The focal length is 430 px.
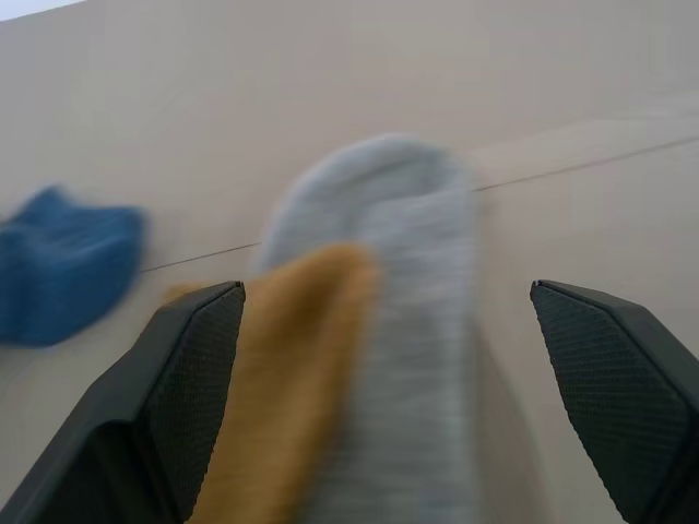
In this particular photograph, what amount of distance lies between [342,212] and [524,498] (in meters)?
0.12

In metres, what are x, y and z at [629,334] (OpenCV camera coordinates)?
(0.045, 0.011, 0.069)

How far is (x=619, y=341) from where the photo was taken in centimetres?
7.0

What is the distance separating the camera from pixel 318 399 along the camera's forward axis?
0.374 ft

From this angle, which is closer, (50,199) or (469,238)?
(469,238)

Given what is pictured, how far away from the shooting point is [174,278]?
0.18 m

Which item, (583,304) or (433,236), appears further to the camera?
(433,236)

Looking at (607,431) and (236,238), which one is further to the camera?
(236,238)

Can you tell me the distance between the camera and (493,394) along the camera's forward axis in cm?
12.0

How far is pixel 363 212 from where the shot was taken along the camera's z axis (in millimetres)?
178

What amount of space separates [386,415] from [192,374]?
63 mm

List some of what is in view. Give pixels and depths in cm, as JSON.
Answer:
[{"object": "grey sock", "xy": [404, 329], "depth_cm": 13.2}]

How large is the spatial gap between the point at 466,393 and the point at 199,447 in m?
0.07

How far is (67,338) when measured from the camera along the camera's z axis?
0.566ft

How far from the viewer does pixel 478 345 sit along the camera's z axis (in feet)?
0.42

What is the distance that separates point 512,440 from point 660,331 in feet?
0.18

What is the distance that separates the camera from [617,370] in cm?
7.0

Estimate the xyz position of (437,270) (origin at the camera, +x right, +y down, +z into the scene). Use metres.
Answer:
(0.030, 0.002, 0.144)
